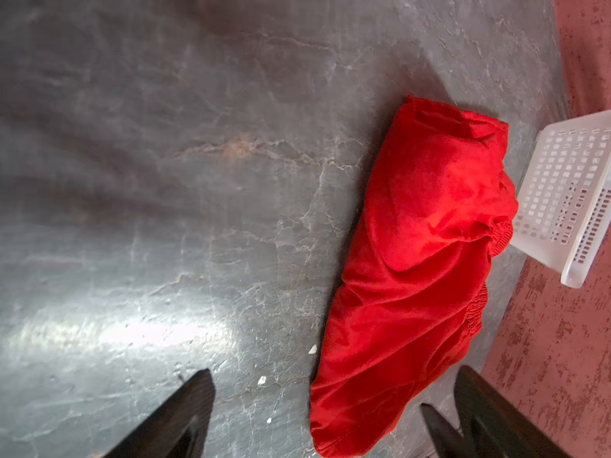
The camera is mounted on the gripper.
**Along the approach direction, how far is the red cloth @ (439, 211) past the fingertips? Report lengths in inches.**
4 in.

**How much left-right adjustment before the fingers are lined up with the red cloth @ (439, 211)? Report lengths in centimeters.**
7 cm to the right.

